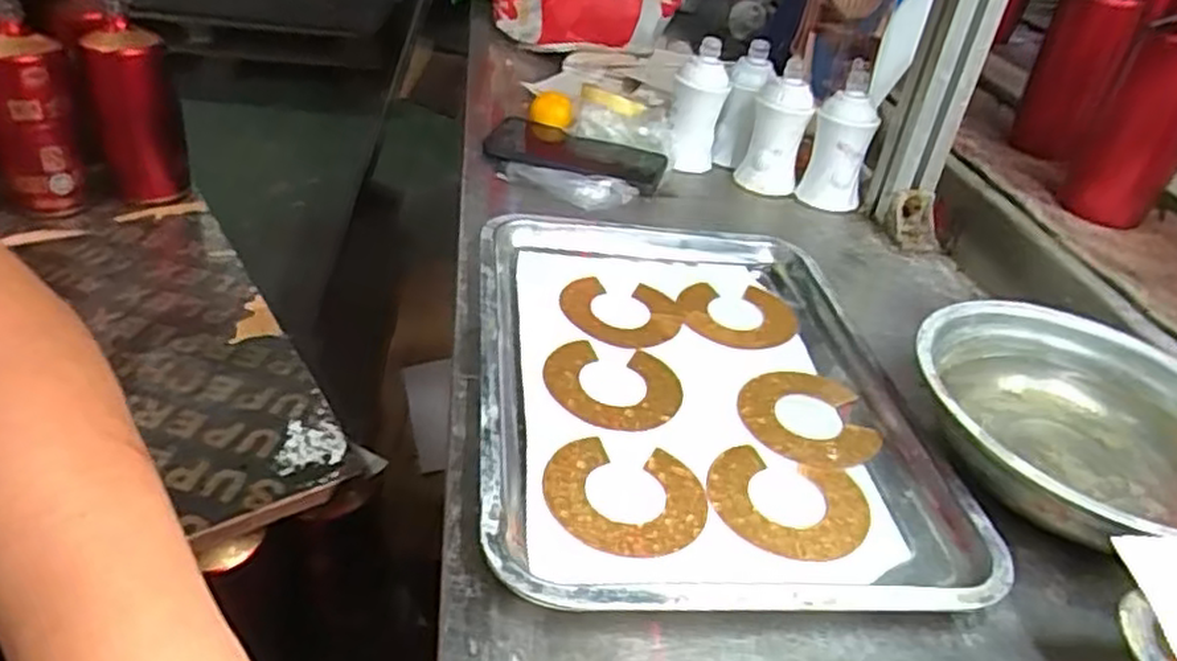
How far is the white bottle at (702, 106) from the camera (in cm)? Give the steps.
Opposite edges: (712, 36), (685, 172)
Physical size ≈ 13.3 cm
Apparent size = sqrt((712 - 685)^2 + (172 - 36)^2) = 139 px
Focal length ≈ 800 px
Distance = focal length * physical size / apparent size = 800 * 13.3 / 139 = 76.5 cm
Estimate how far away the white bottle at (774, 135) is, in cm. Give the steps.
Opposite edges: (801, 58), (758, 195)
Physical size ≈ 13.7 cm
Apparent size = sqrt((801 - 758)^2 + (195 - 58)^2) = 144 px
Distance = focal length * physical size / apparent size = 800 * 13.7 / 144 = 76.1 cm
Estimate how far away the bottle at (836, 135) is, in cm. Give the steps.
Opposite edges: (864, 62), (822, 210)
Physical size ≈ 14.4 cm
Apparent size = sqrt((864 - 822)^2 + (210 - 62)^2) = 154 px
Distance = focal length * physical size / apparent size = 800 * 14.4 / 154 = 74.8 cm
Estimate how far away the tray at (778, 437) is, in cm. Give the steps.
Opposite edges: (477, 535), (1001, 535)
Physical size ≈ 31.7 cm
Apparent size = 1001 - 477 = 524 px
Distance = focal length * physical size / apparent size = 800 * 31.7 / 524 = 48.4 cm
